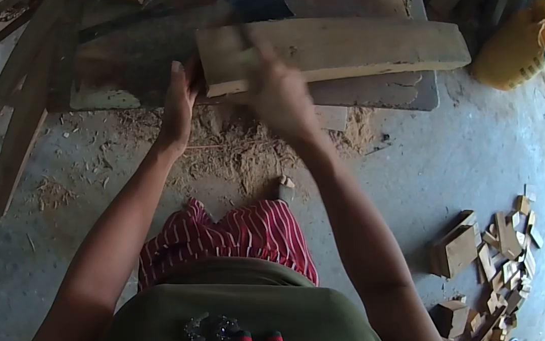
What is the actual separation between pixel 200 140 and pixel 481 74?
1.87 metres

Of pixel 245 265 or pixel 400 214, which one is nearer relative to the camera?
pixel 245 265

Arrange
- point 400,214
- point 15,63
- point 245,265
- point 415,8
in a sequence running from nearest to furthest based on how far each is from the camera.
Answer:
point 245,265 < point 415,8 < point 15,63 < point 400,214

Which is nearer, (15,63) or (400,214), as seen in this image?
(15,63)

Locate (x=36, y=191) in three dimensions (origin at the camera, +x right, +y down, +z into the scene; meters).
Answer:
(-1.061, 0.094, 1.113)

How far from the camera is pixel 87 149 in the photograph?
118.4 cm

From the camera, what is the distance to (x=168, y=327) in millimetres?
189

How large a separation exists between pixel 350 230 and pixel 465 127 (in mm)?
1703

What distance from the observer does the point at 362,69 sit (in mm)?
482

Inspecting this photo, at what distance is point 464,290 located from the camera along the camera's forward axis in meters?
1.59

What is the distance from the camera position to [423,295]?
1523mm

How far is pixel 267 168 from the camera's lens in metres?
1.35

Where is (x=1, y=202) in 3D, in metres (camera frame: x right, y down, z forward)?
(-1.180, 0.140, 0.975)

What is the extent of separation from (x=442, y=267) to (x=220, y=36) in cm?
157.4

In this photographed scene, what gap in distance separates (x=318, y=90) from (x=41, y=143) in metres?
1.27

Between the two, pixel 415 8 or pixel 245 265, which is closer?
pixel 245 265

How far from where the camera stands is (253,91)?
36.3cm

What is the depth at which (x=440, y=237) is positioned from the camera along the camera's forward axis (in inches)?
57.19

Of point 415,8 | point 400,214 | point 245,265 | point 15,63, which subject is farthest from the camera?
point 400,214

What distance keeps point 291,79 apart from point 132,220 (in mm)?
255

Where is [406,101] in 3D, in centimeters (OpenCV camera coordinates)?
(26.9, -13.5, 56.8)

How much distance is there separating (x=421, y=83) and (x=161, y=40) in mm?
521

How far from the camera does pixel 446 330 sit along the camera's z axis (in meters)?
1.41
